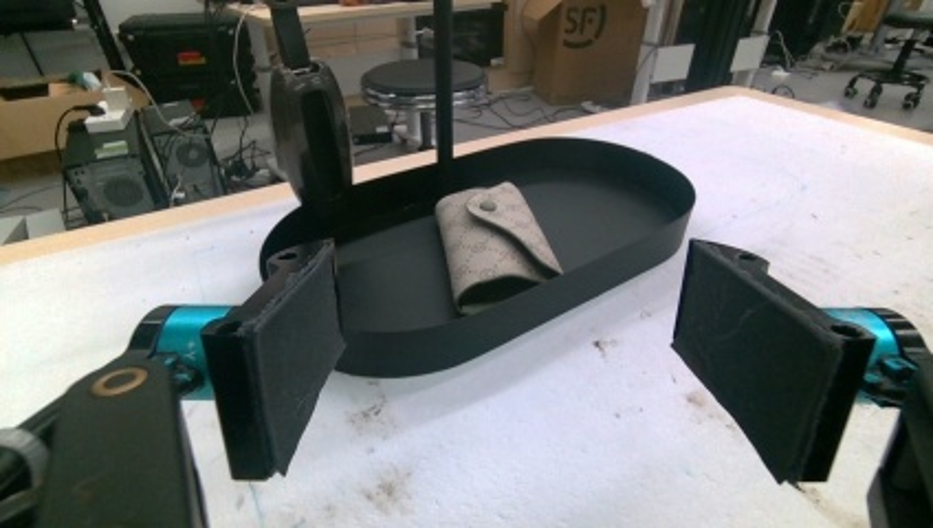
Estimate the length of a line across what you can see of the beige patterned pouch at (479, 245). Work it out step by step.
True size ≈ 5.8 cm
Edges: (447, 260), (535, 220)
Size in pixels = sqrt((535 - 447)^2 + (260 - 220)^2) = 97 px
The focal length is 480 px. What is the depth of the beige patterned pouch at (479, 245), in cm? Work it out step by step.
Depth = focal length * true size / size in pixels = 480 * 5.8 / 97 = 28.7 cm
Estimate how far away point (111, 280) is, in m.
0.295
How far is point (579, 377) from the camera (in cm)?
23.1
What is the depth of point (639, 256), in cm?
28.4
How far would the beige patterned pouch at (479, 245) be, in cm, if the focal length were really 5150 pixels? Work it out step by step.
Depth = focal length * true size / size in pixels = 5150 * 5.8 / 97 = 307.9 cm
